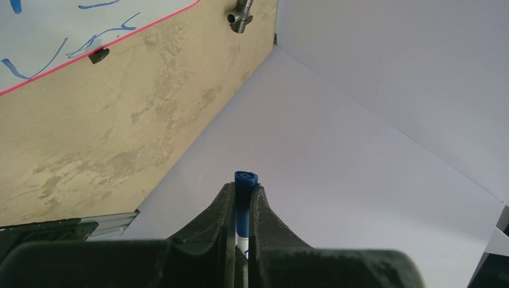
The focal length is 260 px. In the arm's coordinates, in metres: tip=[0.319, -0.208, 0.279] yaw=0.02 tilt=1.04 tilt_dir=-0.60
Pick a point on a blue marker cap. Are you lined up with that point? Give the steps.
Blue marker cap: at (246, 178)
Spot straight below the gripper: (31, 29)
Offset right in the image ≈ 0.004 m
Offset up in the image ≈ 0.019 m (measured parallel to the ground, though from here the point appears below the landing spot)
Image right, in the arm's axes = (cos(yaw), sin(yaw)) = (cos(0.02), sin(0.02)) = (1.000, 0.020)
Image up, in the arm's axes = (-sin(yaw), cos(yaw)) = (-0.020, 1.000)
Move = offset right × image right + offset up × image up = 0.004 × (1.000, 0.020) + 0.019 × (-0.020, 1.000) = (0.004, 0.019) m
New position = tip + move = (0.319, -0.208) + (0.004, 0.019) = (0.323, -0.189) m
Length of the move = √(0.004² + 0.019²) = 0.019 m
Lined up (within 0.02 m)? 0.019 < 0.02, so yes
